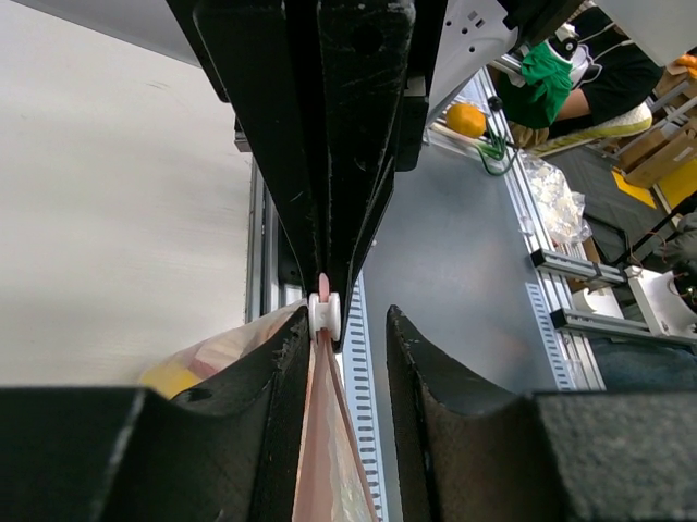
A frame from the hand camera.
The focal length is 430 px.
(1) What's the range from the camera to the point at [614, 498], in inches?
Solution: 1.2
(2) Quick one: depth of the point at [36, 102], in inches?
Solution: 18.7
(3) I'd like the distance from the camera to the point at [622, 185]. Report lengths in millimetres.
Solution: 3651
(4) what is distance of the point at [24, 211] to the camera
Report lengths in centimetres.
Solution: 41.4
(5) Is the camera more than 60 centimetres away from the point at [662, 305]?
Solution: Yes.
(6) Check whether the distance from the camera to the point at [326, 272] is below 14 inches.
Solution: Yes.
